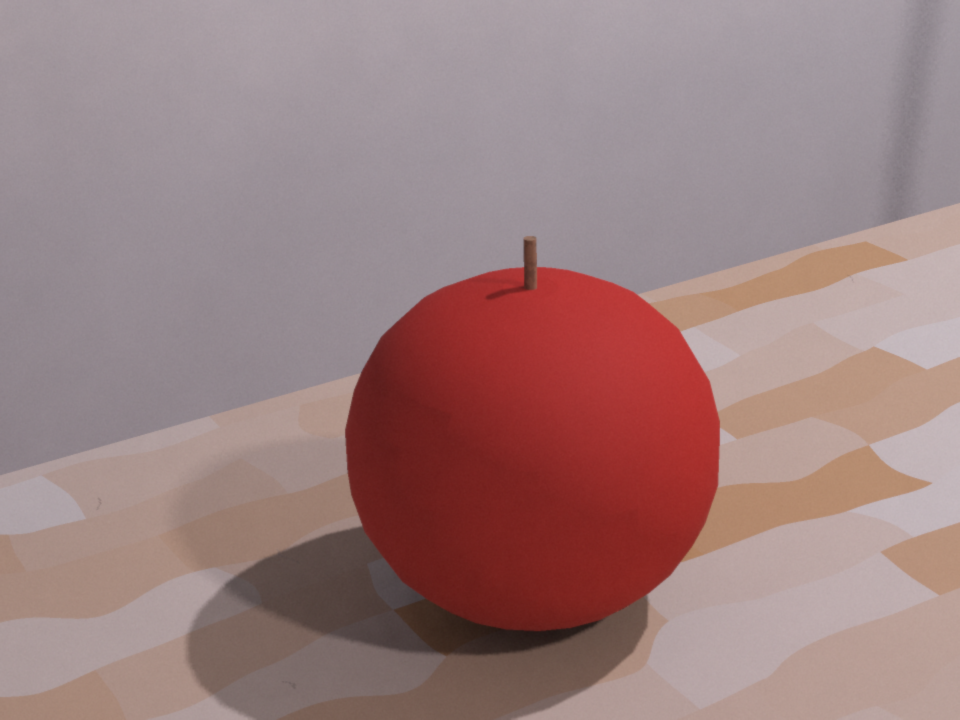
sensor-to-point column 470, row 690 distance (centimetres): 34.8
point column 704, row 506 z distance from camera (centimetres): 34.8
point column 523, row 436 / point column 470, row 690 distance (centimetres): 5.5
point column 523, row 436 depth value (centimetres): 32.7
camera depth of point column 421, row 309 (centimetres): 35.4
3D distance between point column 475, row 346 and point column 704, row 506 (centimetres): 5.5
